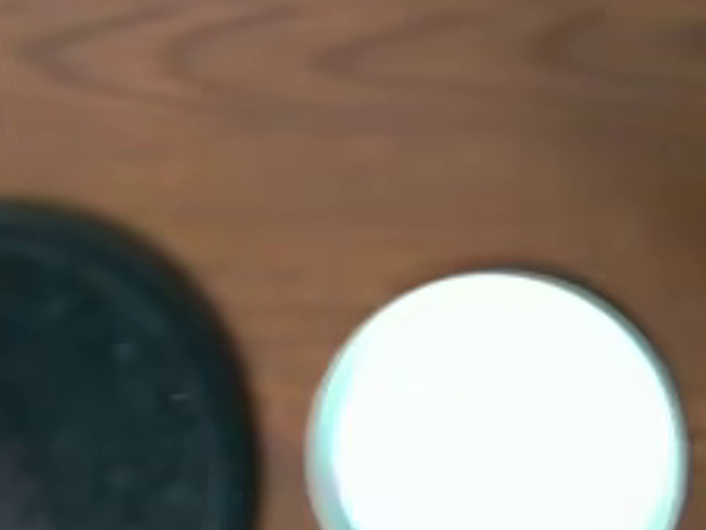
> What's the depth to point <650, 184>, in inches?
23.7 in
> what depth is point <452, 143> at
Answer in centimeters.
62.8 cm
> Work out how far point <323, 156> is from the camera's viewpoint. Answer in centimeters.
63.3 cm
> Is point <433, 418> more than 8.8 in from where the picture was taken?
yep
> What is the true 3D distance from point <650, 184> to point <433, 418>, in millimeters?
194 mm
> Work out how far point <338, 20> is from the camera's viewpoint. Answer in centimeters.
67.6 cm
